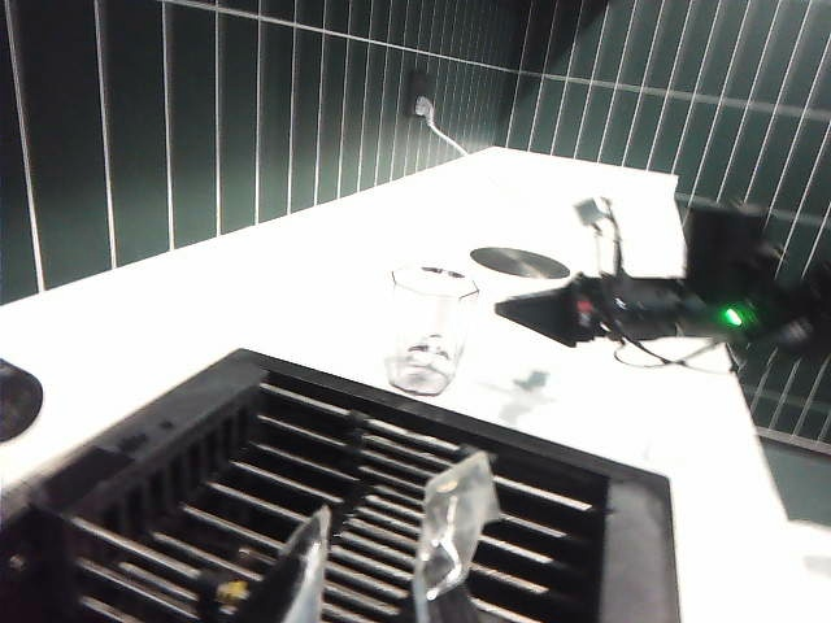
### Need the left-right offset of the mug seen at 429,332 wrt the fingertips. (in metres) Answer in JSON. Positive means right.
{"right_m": 0.008}

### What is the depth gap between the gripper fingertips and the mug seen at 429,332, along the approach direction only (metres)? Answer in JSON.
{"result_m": 0.379}

